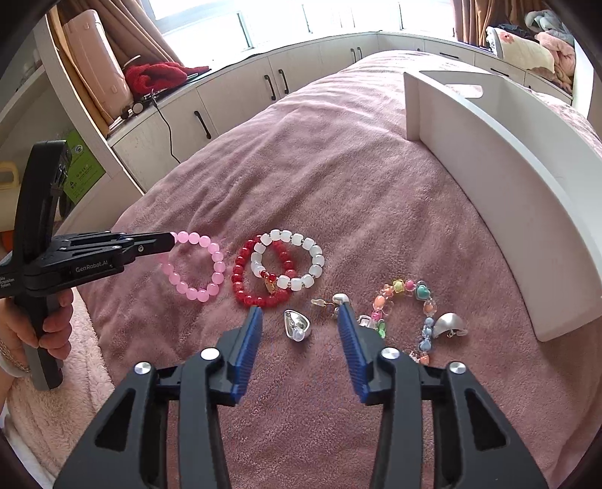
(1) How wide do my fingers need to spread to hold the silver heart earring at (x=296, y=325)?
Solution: 1.9 centimetres.
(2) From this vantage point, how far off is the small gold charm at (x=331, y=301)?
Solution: 17.1 centimetres.
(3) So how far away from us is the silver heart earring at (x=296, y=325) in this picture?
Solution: 16.1 centimetres.
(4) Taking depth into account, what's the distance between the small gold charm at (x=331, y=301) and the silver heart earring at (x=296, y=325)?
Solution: 3.2 centimetres.
